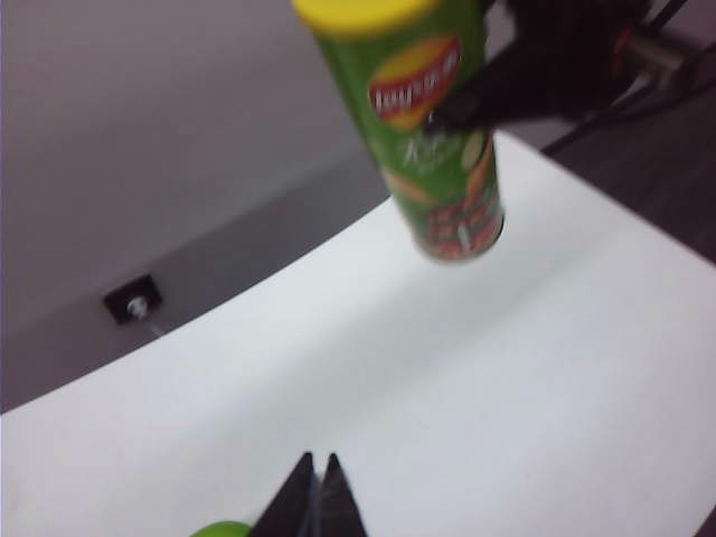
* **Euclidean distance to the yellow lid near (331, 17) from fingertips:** 16.4 cm
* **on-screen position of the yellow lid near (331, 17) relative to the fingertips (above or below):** above
